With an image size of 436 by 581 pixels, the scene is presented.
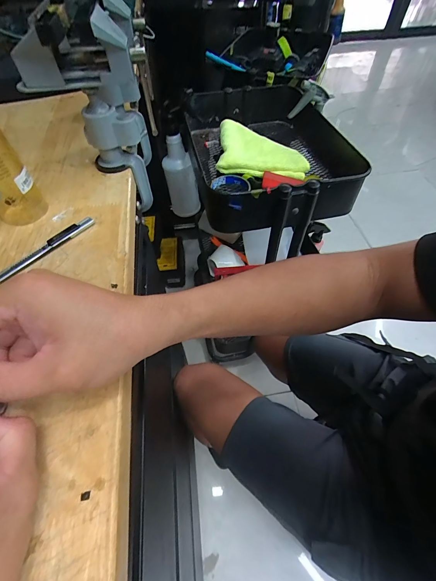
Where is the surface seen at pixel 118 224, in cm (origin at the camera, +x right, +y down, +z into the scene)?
(-11.6, -7.7, 33.0)

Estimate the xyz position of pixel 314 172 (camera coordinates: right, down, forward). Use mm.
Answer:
(214, -264, 632)

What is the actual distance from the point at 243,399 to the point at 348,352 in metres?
0.248

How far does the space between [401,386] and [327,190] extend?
35.2 cm

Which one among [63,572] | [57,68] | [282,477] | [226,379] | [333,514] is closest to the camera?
[63,572]

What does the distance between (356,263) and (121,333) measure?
23.7cm

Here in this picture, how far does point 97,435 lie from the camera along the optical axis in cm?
20.2

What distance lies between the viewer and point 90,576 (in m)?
0.160

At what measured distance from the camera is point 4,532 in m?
0.136

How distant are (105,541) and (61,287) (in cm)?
15.6

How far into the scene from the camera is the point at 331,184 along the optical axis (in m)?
0.485

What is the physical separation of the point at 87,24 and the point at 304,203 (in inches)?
14.53

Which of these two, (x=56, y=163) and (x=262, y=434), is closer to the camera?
(x=56, y=163)

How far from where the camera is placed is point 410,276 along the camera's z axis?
271 millimetres

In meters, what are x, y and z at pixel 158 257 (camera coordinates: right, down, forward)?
(-0.258, -0.141, 1.226)

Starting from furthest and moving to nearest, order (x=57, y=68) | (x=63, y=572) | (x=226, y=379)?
1. (x=226, y=379)
2. (x=57, y=68)
3. (x=63, y=572)

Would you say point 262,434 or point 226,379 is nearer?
point 262,434

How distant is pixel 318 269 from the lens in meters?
0.283

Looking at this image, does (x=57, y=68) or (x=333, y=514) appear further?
(x=333, y=514)

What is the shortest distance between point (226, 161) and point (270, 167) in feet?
0.311

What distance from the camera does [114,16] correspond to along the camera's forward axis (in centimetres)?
34.3

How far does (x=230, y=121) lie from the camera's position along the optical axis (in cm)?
67.6

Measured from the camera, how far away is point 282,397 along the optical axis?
1038 millimetres
